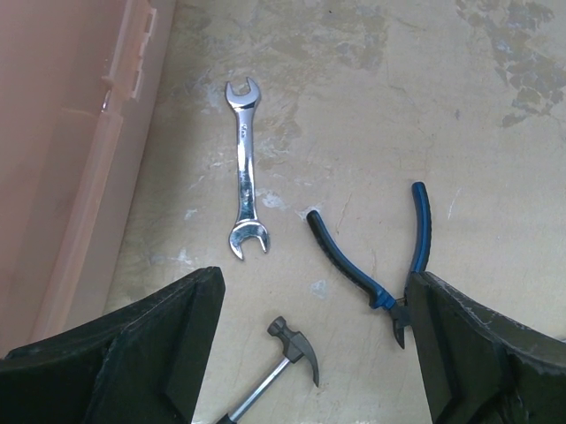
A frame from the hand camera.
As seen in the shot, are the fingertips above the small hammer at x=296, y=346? Yes
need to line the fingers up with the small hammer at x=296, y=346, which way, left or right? Left
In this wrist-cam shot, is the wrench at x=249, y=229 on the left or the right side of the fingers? Left
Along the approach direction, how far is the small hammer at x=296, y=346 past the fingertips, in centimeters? About 5.0 cm
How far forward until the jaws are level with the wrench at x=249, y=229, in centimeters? About 13.8 cm
